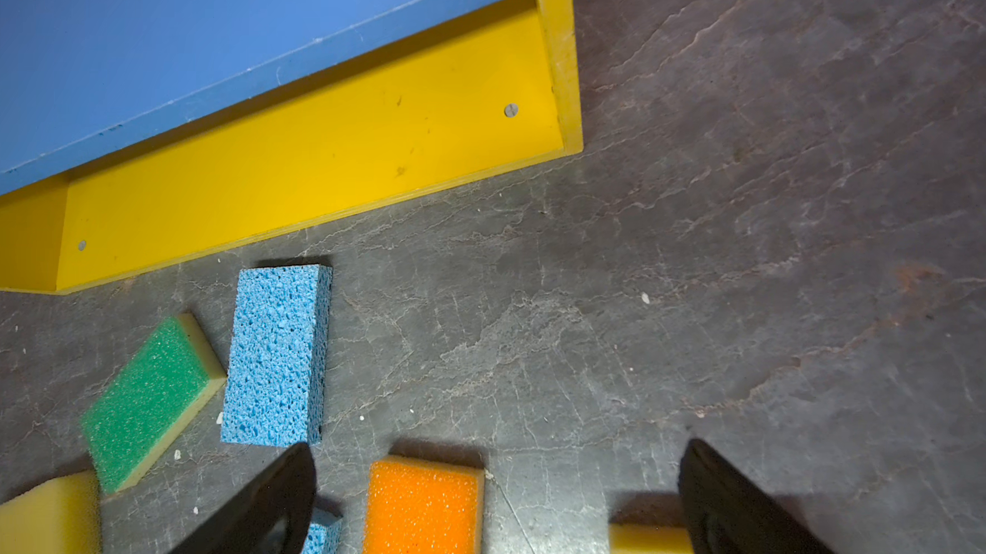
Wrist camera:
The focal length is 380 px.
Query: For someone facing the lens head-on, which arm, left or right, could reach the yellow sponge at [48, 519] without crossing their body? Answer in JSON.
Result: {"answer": "right"}
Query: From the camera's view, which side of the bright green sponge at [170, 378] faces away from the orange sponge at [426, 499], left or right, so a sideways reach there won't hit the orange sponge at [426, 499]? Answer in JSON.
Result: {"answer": "left"}
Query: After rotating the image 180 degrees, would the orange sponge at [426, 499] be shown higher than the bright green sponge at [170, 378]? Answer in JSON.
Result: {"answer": "yes"}
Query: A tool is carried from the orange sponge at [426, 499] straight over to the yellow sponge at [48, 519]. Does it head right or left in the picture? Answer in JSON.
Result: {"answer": "left"}
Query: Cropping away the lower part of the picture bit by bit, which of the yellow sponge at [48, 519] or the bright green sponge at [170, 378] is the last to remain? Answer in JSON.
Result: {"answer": "the bright green sponge"}
